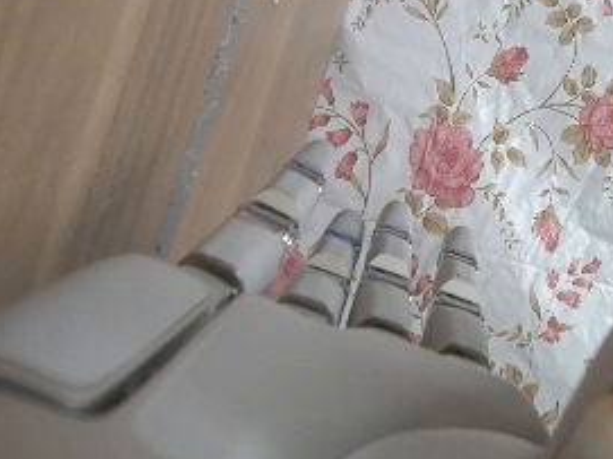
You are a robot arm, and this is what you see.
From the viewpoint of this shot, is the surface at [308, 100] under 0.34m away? no
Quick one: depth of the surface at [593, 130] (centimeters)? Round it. ~48cm
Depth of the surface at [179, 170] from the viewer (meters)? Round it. ~0.25m
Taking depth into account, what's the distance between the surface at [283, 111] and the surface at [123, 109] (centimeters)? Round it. ~21cm
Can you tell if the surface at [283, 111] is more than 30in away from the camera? no
